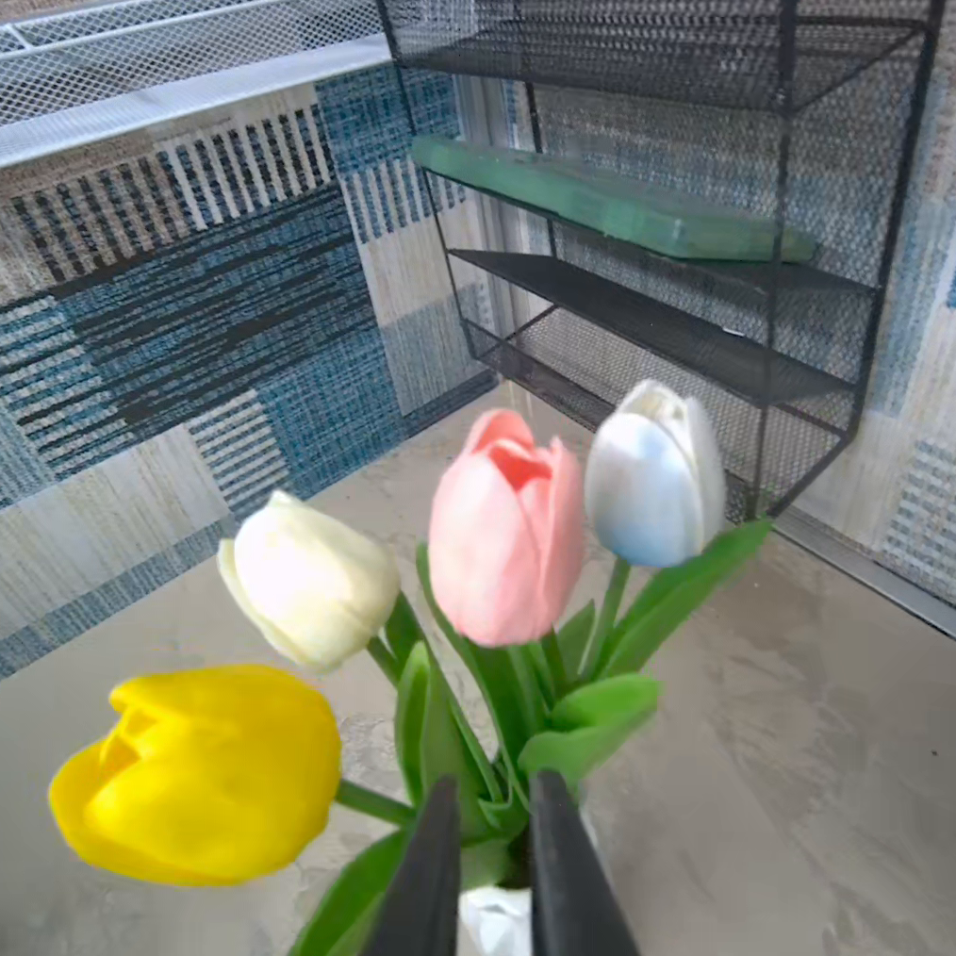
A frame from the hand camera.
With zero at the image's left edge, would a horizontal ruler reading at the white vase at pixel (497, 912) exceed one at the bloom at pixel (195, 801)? Yes
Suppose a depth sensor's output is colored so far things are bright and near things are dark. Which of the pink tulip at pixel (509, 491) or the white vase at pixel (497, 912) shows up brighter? The white vase
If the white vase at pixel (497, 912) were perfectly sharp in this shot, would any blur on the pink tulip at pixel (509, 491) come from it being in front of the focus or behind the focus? In front of the focus
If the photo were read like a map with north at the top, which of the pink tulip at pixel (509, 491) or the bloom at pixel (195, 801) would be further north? The pink tulip
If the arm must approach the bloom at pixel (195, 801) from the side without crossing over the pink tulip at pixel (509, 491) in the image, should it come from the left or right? Left
